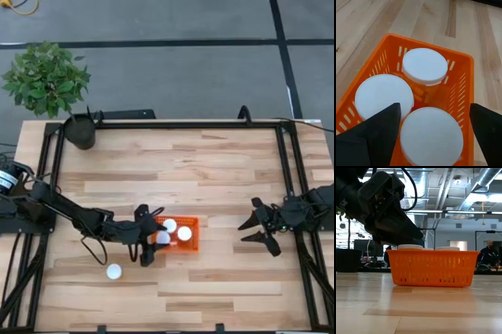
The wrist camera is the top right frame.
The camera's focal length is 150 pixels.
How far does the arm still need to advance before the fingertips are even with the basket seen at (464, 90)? About 5.7 centimeters, forward only.
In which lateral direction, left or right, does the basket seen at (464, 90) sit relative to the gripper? I'm going with right.
